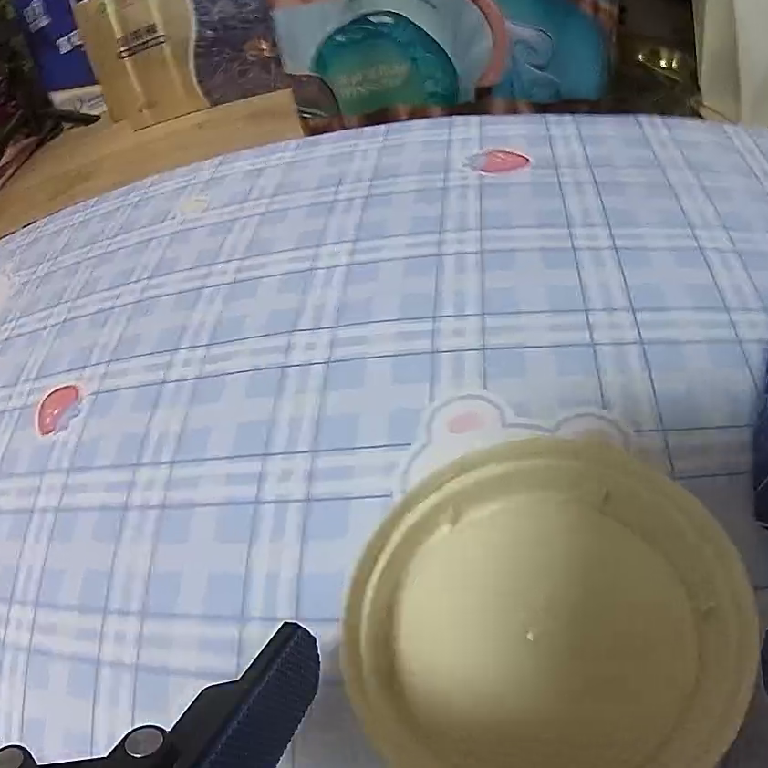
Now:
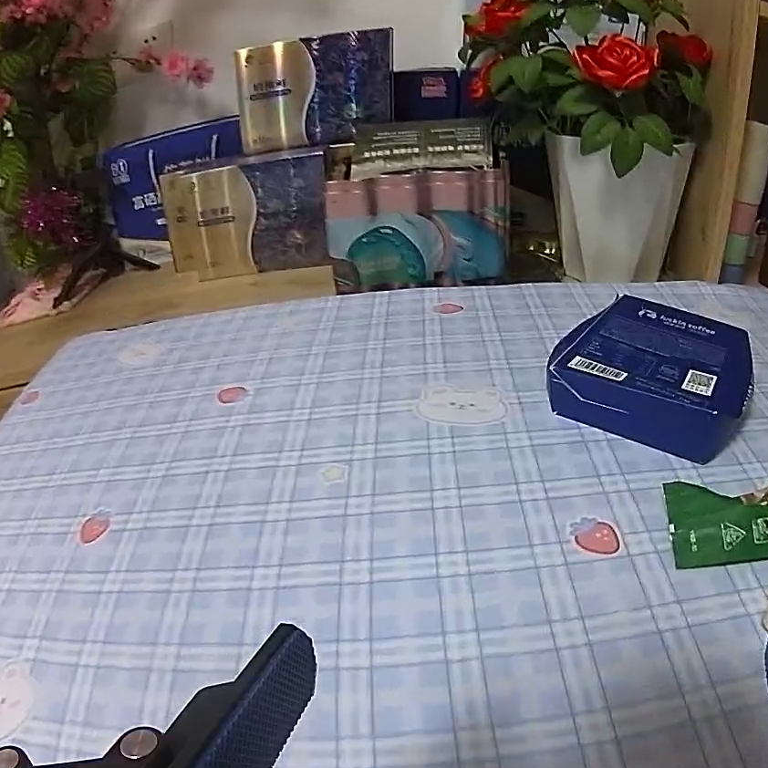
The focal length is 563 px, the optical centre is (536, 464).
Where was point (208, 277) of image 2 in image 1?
[144, 124]
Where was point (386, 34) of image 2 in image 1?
out of view
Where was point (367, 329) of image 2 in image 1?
[326, 215]
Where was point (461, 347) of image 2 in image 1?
[523, 269]
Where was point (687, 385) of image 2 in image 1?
out of view
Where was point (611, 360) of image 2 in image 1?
out of view
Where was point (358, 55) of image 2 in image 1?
out of view
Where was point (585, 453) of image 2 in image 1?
out of view
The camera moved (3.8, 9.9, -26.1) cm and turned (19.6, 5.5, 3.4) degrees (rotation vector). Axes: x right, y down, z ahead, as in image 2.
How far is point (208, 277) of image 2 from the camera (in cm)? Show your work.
Match in image 1: (144, 124)
Lens distortion: too large to triangulate
Depth ≈ 68.1 cm
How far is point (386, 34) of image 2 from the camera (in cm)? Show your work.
Match in image 1: out of view, so can't triangulate
Depth ≈ 55.3 cm
